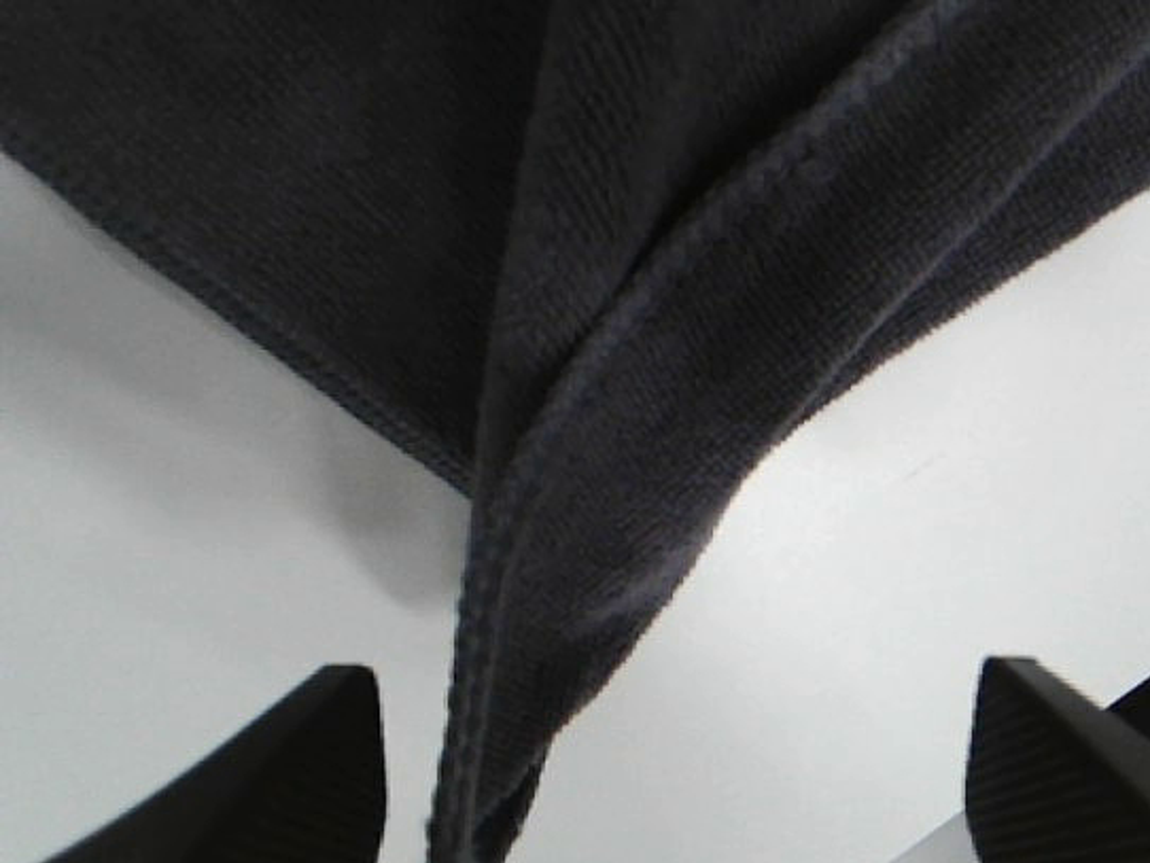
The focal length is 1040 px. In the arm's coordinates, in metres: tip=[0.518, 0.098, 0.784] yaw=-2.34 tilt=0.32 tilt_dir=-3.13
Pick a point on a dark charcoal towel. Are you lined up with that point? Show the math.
Dark charcoal towel: at (582, 242)
Going straight down, the gripper lands at: (623, 572)
Gap right in the picture ~ -0.004 m
Gap up in the picture ~ 0.046 m
Picture right, in the arm's axes = (cos(yaw), sin(yaw)) = (cos(-2.34), sin(-2.34)) = (-0.696, -0.718)
Picture up, in the arm's axes = (-sin(yaw), cos(yaw)) = (0.718, -0.696)
Move = gap right * picture right + gap up * picture up = -0.004 * (-0.696, -0.718) + 0.046 * (0.718, -0.696) = (0.036, -0.029) m
Target = tip + move = (0.518, 0.098) + (0.036, -0.029) = (0.554, 0.069) m
Distance to move = sqrt(0.036**2 + (-0.029)**2) = 0.046 m
Lined up (within 0.02 m)? 0.046 >= 0.02, so no
